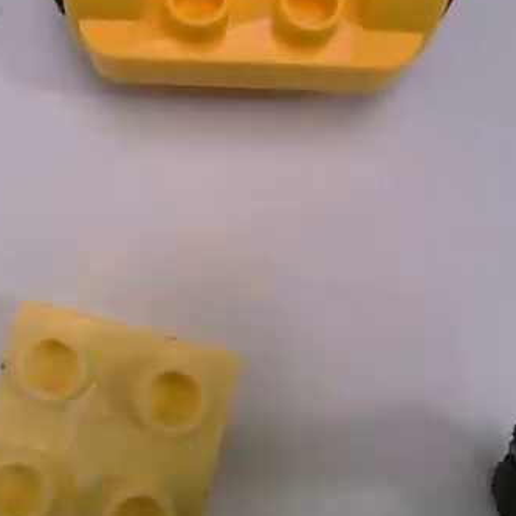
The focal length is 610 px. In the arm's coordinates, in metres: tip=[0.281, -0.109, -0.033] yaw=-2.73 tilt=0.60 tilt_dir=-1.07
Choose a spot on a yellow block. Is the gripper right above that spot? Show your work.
Yellow block: pixel (101, 470)
Going straight down, the gripper lands at: (193, 476)
Offset right in the image: about -0.011 m
Offset up in the image: about 0.004 m
Image right, in the arm's axes = (cos(yaw), sin(yaw)) = (cos(-2.73), sin(-2.73)) = (-0.916, -0.400)
Image up, in the arm's axes = (-sin(yaw), cos(yaw)) = (0.400, -0.916)
Move = offset right * image right + offset up * image up = -0.011 * (-0.916, -0.400) + 0.004 * (0.400, -0.916) = (0.012, 0.001) m
Goal = tip + move = (0.281, -0.109) + (0.012, 0.001) = (0.293, -0.108) m
Length of the move = sqrt(0.012^2 + 0.001^2) = 0.012 m
Lined up (within 0.02 m)? 0.012 < 0.02, so yes
